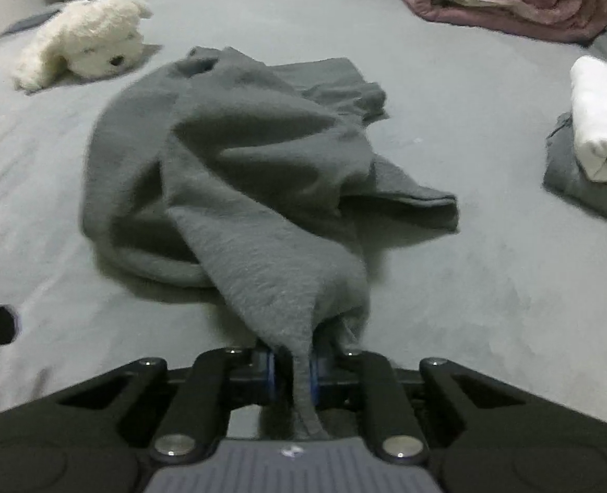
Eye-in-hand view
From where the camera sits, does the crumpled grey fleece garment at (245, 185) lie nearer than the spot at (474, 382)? No
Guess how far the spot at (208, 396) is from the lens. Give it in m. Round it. 0.07 meters
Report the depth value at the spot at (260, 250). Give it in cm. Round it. 14 centimeters
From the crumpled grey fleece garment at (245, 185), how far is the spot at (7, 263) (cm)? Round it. 19 centimeters
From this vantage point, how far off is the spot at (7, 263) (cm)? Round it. 22 centimeters
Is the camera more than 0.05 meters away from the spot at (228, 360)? Yes
